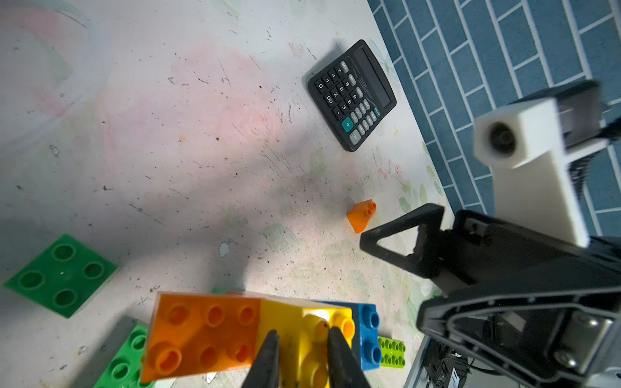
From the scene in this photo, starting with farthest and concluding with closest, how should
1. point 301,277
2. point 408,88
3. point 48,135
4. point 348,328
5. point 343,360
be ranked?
point 408,88, point 301,277, point 48,135, point 348,328, point 343,360

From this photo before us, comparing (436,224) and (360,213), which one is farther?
(360,213)

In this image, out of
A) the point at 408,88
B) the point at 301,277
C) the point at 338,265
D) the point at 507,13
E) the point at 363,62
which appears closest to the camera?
the point at 301,277

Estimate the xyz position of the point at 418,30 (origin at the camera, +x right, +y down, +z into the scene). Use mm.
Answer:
(272, -392, 513)

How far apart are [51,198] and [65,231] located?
0.023 m

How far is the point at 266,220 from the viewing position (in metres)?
0.238

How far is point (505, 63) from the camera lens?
0.442 metres

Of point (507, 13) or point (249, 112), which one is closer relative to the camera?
point (249, 112)

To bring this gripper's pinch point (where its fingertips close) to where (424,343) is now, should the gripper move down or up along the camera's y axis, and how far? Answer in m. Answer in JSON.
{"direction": "down", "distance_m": 0.165}

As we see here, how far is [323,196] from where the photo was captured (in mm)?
295

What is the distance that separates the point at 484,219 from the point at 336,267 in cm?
16.5

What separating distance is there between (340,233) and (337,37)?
33.2 cm

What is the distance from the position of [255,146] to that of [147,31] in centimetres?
13.5

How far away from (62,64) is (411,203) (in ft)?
1.600

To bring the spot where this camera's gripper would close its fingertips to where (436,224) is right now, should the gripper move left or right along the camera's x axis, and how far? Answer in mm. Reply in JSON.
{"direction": "right", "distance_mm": 115}

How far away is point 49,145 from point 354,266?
1.037ft

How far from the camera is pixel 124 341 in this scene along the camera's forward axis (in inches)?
6.07

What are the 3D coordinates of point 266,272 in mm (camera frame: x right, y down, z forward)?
(-38, 63, 227)

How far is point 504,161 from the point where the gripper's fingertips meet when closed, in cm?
14.2

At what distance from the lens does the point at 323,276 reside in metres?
0.269

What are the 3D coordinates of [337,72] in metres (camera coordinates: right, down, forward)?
(0.052, -0.194, 0.332)

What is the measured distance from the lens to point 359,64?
356 mm

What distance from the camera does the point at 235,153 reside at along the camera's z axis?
0.760 feet

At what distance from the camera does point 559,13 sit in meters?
0.378

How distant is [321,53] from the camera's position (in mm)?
352

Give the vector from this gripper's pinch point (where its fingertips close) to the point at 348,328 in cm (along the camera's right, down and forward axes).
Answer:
(2.1, 0.0, 0.3)
